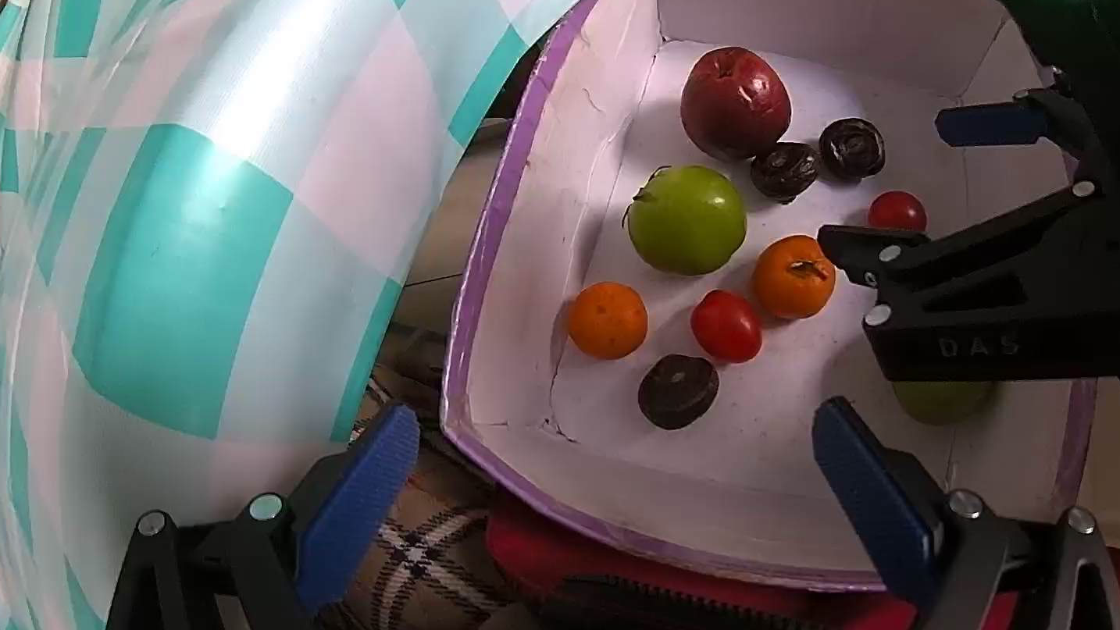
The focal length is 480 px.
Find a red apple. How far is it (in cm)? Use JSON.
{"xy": [734, 102], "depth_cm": 24.4}
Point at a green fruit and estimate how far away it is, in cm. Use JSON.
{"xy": [686, 219], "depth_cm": 23.0}
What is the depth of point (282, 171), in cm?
8.3
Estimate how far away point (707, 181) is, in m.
0.23
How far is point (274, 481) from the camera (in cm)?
9.1
